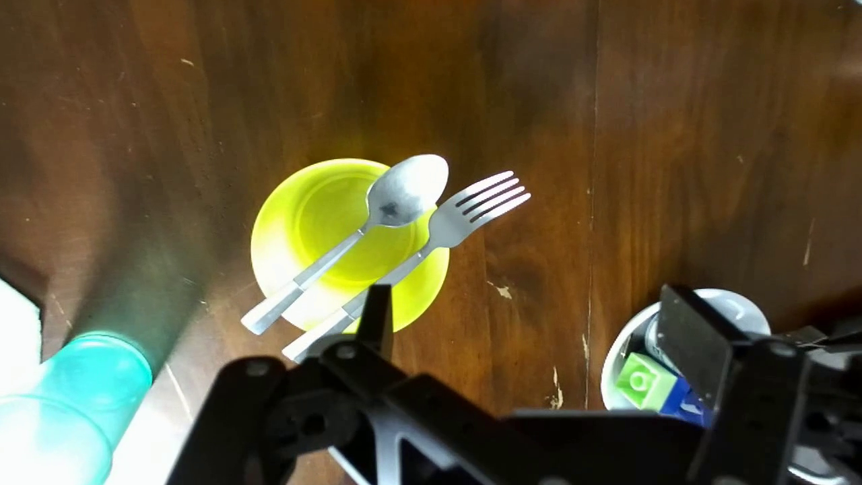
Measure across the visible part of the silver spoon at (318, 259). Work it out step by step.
True size ≈ 15.9 cm
Edge pixels: (241, 320), (444, 161)
Apparent size = sqrt((444 - 241)^2 + (320 - 161)^2) = 258 px
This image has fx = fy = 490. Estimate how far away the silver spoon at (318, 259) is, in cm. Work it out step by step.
Distance = focal length * true size / apparent size = 490 * 15.9 / 258 = 30.2 cm
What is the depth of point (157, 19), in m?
0.289
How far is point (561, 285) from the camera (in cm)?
38.2
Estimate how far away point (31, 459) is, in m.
0.261
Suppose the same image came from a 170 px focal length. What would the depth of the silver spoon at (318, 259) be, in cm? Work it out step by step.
Distance = focal length * true size / apparent size = 170 * 15.9 / 258 = 10.5 cm
